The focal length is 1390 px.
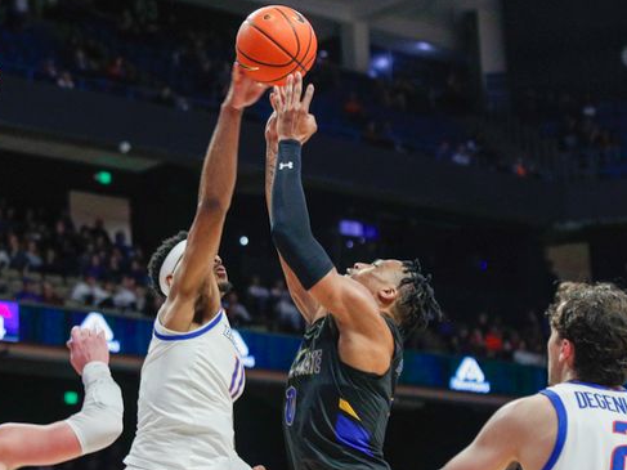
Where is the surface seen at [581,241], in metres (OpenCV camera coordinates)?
(5.83, 0.14, 30.51)

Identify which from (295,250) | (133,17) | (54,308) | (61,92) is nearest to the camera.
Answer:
(295,250)

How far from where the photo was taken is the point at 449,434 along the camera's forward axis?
27.3m

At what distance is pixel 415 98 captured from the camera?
96.8 ft

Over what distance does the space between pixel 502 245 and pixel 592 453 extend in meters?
26.2

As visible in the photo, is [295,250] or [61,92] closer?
[295,250]

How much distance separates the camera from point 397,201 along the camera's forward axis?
1077 inches

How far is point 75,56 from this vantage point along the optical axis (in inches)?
934

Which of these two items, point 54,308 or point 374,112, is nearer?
point 54,308

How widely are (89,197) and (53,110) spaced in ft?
12.0

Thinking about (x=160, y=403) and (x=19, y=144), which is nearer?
(x=160, y=403)

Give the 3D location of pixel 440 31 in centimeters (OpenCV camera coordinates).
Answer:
(290, -463, 3184)

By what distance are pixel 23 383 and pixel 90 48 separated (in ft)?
19.8

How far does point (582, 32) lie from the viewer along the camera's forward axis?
3007 centimetres

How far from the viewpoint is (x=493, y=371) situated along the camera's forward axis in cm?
2442

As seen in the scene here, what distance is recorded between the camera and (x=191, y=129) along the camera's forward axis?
23.9 metres

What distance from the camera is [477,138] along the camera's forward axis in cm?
2889

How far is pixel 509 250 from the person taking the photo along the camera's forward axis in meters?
29.8

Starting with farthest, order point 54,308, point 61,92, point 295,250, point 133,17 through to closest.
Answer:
point 133,17 > point 61,92 > point 54,308 > point 295,250

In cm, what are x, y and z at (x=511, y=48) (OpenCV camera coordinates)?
(426, -402, 3018)

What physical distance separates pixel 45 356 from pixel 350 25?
13652 mm

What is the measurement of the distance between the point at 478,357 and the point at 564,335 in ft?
67.2

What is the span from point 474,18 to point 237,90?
2586 cm
